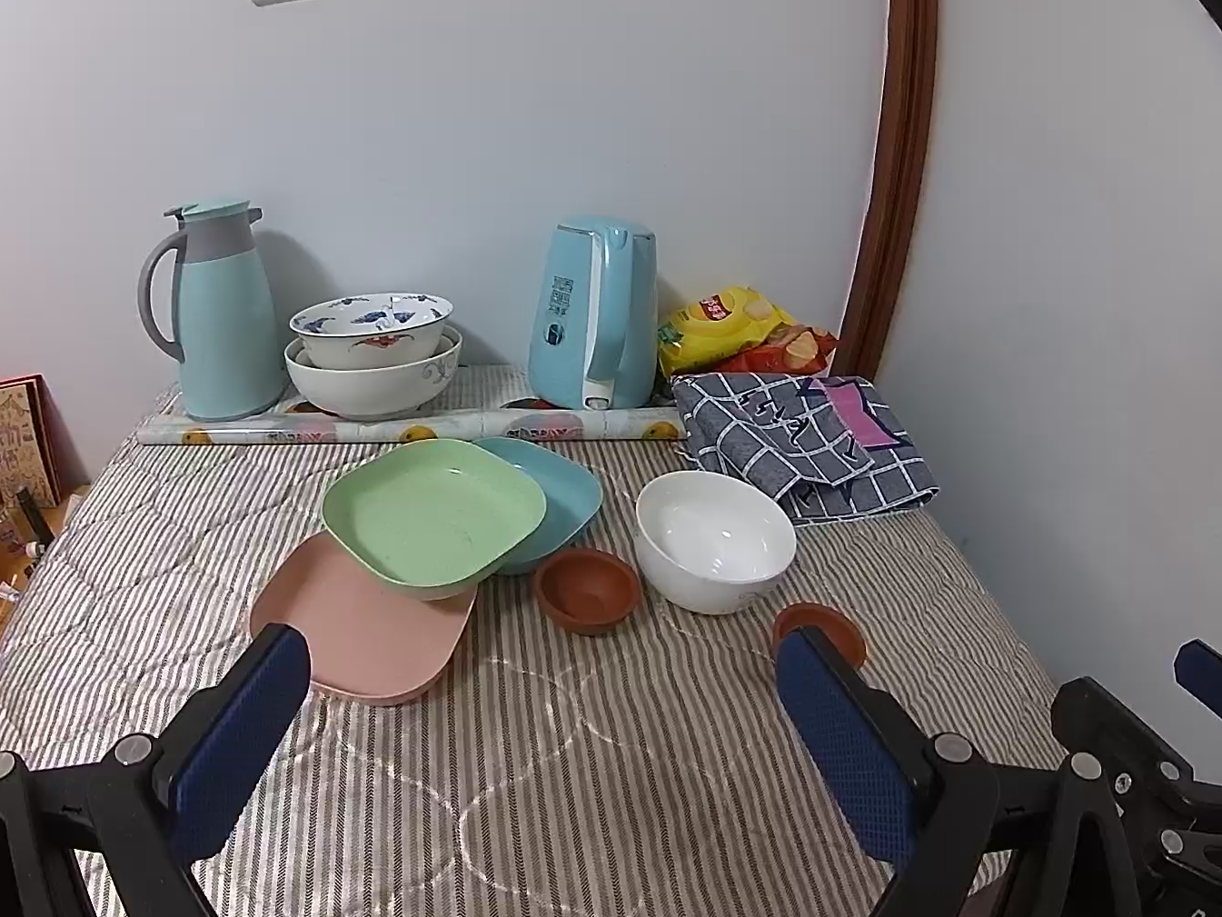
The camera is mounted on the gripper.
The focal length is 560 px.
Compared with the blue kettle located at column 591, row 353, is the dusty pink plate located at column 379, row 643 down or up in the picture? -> down
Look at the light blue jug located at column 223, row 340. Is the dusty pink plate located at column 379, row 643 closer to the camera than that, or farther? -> closer
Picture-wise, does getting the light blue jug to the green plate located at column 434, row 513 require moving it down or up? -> down
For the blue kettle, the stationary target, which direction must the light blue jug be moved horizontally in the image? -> right
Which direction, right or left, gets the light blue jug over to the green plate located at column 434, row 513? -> right
